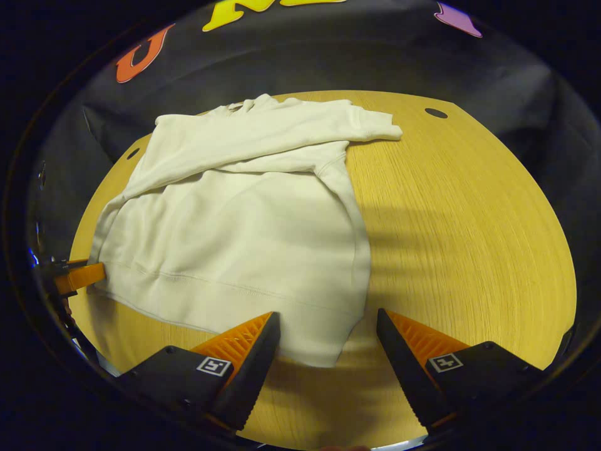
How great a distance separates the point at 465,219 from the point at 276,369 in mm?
260

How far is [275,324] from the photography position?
0.444 ft

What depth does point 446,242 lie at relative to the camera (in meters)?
0.166

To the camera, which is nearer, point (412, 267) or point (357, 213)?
point (412, 267)

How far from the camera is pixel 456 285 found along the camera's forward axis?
13.9 centimetres

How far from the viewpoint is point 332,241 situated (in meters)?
0.186

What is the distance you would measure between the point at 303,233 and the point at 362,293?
85 mm

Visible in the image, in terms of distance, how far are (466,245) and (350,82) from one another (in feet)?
1.837

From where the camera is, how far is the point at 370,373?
0.113 m

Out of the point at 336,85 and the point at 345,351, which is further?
the point at 336,85

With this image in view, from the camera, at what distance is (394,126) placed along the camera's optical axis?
0.856 feet

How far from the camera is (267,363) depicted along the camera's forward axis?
9.9 cm

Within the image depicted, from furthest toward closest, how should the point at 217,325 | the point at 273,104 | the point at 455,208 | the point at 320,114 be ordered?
1. the point at 273,104
2. the point at 320,114
3. the point at 455,208
4. the point at 217,325

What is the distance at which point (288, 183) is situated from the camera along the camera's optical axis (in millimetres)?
239

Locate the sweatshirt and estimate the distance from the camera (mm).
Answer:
(238,238), 196 mm

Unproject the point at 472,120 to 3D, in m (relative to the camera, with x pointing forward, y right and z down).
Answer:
(0.315, 0.441, -0.329)

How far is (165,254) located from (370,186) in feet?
0.854

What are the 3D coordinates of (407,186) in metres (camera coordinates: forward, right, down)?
(0.216, 0.128, -0.054)
